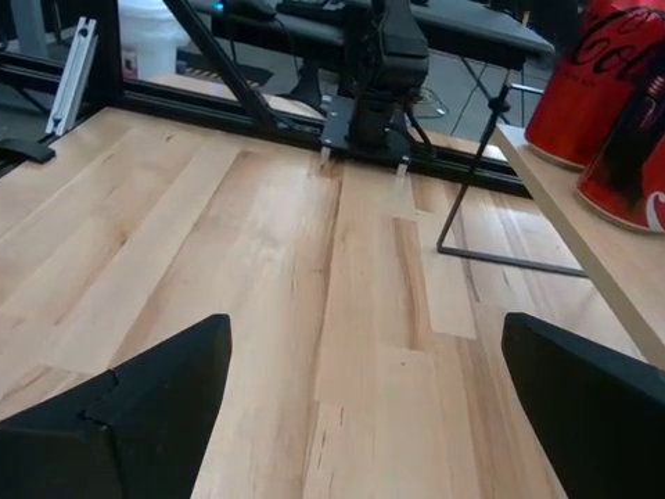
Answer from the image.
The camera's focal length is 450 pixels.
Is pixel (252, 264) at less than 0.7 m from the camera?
yes

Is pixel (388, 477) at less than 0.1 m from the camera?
no

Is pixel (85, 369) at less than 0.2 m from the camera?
no

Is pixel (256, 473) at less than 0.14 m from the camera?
no

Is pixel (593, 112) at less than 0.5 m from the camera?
yes

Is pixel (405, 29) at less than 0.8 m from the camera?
yes

